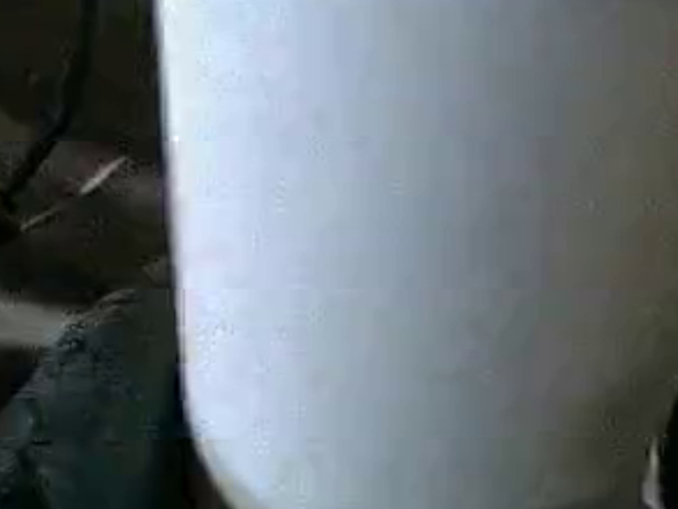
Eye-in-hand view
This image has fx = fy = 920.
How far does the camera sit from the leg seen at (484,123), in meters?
0.055
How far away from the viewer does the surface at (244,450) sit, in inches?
2.9
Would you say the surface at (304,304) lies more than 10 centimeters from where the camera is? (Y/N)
N
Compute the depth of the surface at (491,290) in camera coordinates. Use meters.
0.061
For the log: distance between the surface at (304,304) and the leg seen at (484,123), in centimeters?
1.9
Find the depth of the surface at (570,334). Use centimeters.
6.4
